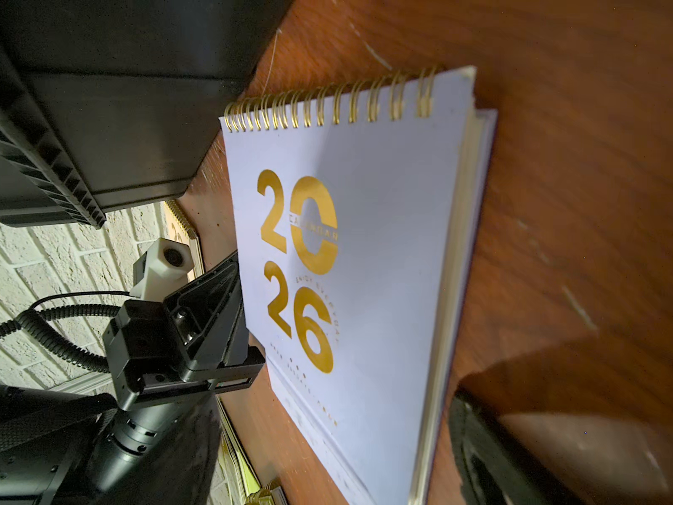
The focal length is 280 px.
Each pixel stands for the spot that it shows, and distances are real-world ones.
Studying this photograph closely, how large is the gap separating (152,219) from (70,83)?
53.7cm

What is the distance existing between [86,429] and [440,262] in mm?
280

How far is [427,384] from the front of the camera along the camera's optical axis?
0.303 feet

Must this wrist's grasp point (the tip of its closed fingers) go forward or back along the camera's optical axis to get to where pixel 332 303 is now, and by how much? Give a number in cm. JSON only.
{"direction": "forward", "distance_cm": 2.5}

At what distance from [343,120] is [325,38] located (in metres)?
0.030

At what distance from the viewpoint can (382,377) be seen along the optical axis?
107 millimetres

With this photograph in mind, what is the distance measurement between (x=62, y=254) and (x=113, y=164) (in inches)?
18.99

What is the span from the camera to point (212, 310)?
219 mm

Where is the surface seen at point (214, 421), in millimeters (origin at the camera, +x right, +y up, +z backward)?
(-39, -50, -91)

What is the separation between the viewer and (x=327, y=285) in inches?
4.73

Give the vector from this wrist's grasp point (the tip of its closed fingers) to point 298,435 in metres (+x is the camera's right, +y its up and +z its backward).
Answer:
(-0.032, -0.087, -0.132)

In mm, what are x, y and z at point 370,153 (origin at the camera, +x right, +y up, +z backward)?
(10, 28, -86)

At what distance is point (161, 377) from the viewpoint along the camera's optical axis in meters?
0.188

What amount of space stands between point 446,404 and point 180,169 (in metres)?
0.267

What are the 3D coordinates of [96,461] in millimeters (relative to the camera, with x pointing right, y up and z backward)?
(-172, -140, -206)

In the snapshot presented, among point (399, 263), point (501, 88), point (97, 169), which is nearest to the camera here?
point (501, 88)

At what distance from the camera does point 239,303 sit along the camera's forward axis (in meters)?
0.208

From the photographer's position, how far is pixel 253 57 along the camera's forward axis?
129mm

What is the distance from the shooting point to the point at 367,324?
0.106 metres

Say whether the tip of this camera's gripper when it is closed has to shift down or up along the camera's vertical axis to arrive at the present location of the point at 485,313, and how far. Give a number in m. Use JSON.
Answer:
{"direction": "up", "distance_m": 0.034}

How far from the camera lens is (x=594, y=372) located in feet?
0.198

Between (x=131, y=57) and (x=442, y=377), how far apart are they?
152 mm

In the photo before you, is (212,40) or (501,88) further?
(212,40)

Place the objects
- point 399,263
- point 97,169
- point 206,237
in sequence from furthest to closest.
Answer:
point 206,237, point 97,169, point 399,263

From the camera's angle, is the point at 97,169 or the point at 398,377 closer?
the point at 398,377

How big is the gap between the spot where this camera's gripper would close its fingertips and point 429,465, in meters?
0.045
